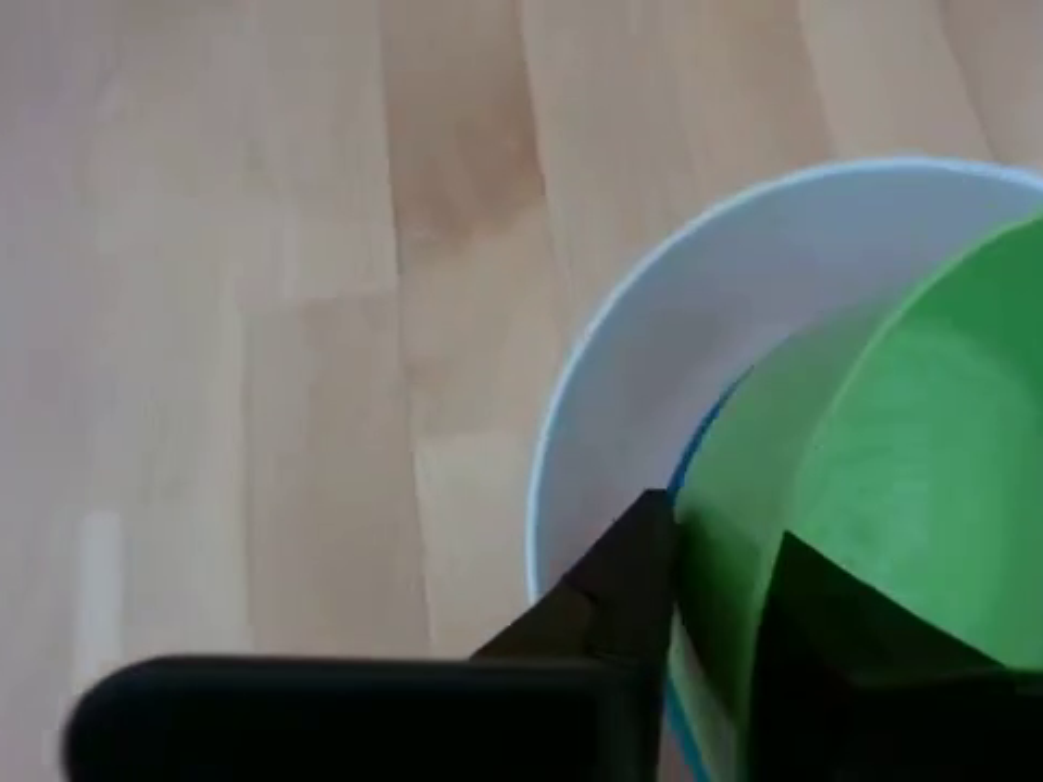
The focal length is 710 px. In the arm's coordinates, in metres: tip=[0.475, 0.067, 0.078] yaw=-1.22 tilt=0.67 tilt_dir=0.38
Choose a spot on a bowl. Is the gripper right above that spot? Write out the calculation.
Bowl: pixel (937, 518)
Where the gripper would land: (668, 567)
Offset right in the picture: about 0.046 m
Offset up in the picture: about 0.002 m
Picture right, in the arm's axes = (cos(yaw), sin(yaw)) = (cos(-1.22), sin(-1.22)) = (0.344, -0.939)
Picture up, in the arm's axes = (-sin(yaw), cos(yaw)) = (0.939, 0.344)
Move = offset right * picture right + offset up * picture up = 0.046 * (0.344, -0.939) + 0.002 * (0.939, 0.344) = (0.018, -0.043) m
Target = tip + move = (0.475, 0.067) + (0.018, -0.043) = (0.493, 0.024) m
Distance to move = sqrt(0.018^2 + (-0.043)^2) = 0.047 m
Lined up (within 0.02 m)? 0.047 >= 0.02, so no
